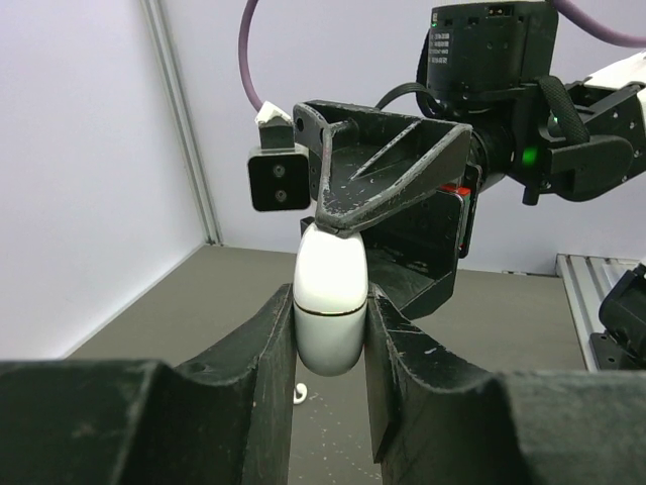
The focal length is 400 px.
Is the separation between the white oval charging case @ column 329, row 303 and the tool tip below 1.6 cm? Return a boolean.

False

